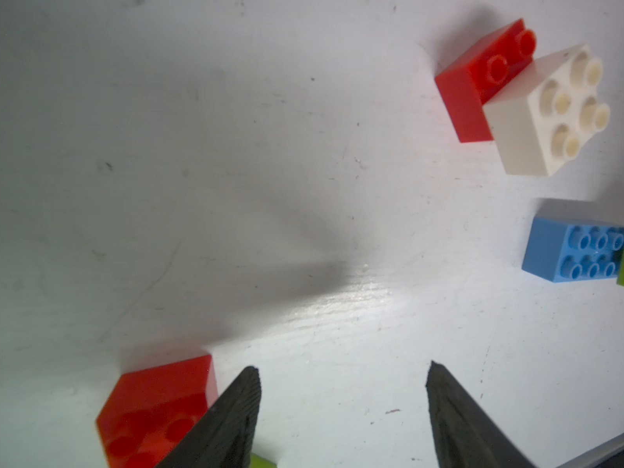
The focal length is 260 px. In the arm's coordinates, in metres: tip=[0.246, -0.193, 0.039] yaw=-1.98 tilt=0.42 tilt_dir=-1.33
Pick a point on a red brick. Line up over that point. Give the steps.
Red brick: at (157, 397)
Spot straight below the gripper: (324, 329)
Error right in the picture ≈ -0.063 m
Error up in the picture ≈ -0.002 m
Picture right, in the arm's axes = (cos(yaw), sin(yaw)) = (cos(-1.98), sin(-1.98)) = (-0.398, -0.917)
Picture up, in the arm's axes = (-sin(yaw), cos(yaw)) = (0.917, -0.398)
Move = error right × picture right + error up × picture up = -0.063 × (-0.398, -0.917) + (-0.002) × (0.917, -0.398) = (0.023, 0.059) m
Goal = tip + move = (0.246, -0.193) + (0.023, 0.059) = (0.269, -0.134) m
Length of the move = √(0.023² + 0.059²) = 0.063 m
Lined up to begin with (within 0.02 m)? 0.063 ≥ 0.02, so no
